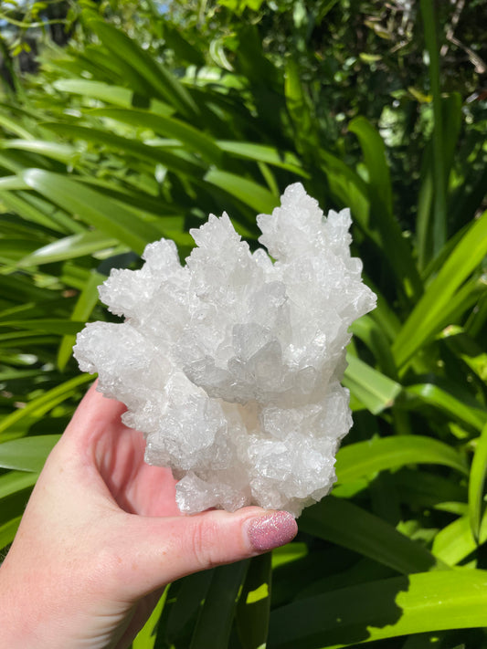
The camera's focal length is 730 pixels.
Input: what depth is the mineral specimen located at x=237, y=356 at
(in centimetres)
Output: ~23.0 centimetres
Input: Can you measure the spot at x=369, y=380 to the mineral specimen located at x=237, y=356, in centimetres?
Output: ~12.2 centimetres
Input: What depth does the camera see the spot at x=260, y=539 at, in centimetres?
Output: ~23.3 centimetres
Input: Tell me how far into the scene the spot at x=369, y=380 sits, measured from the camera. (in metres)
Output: ~0.335 metres
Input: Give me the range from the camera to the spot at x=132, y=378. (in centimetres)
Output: ~25.4 centimetres
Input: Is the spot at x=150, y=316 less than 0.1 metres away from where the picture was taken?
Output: No
